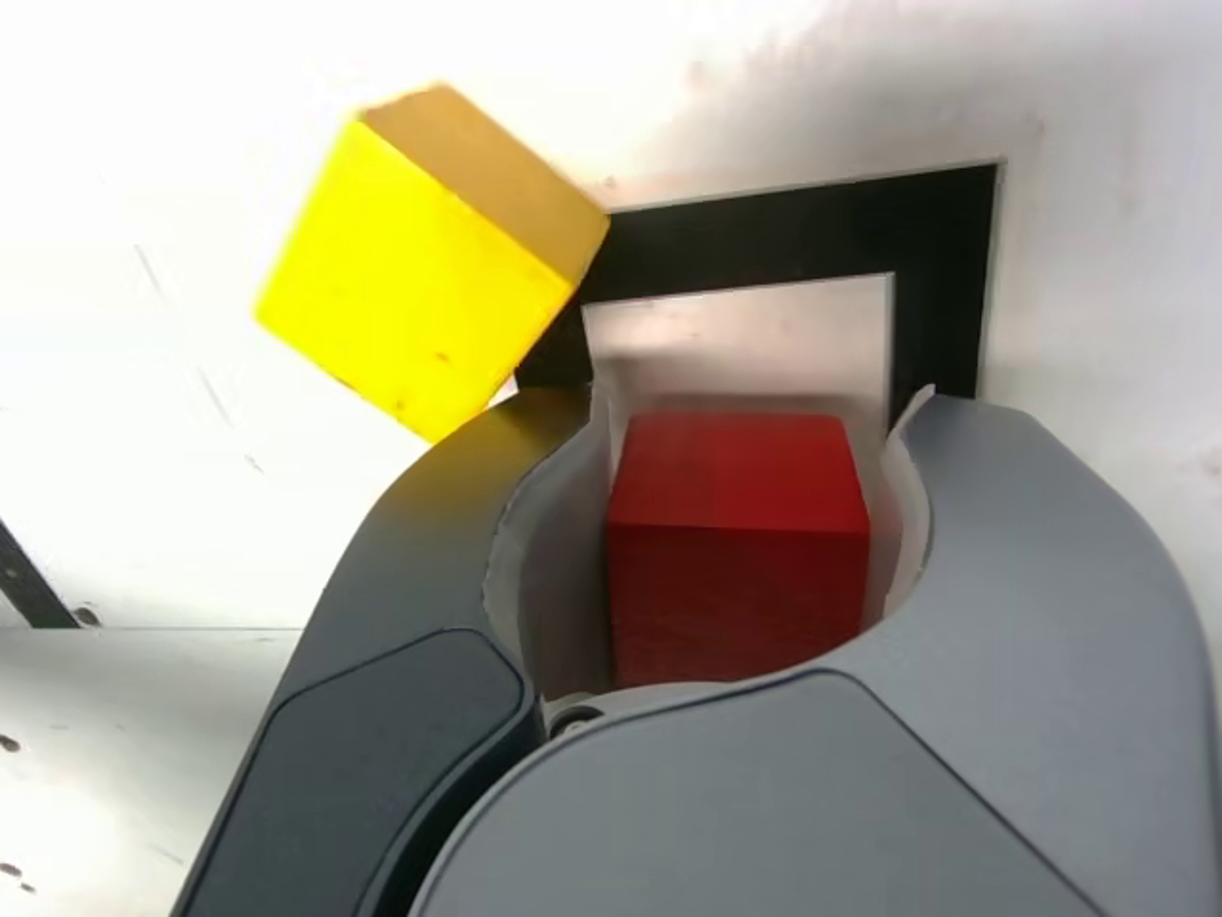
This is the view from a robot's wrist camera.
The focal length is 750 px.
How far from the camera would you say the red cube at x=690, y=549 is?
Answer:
4.7 in
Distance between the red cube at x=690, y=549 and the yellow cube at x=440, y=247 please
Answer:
2.4 in
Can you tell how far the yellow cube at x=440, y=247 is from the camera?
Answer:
4.4 in
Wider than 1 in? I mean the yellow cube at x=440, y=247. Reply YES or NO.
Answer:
YES
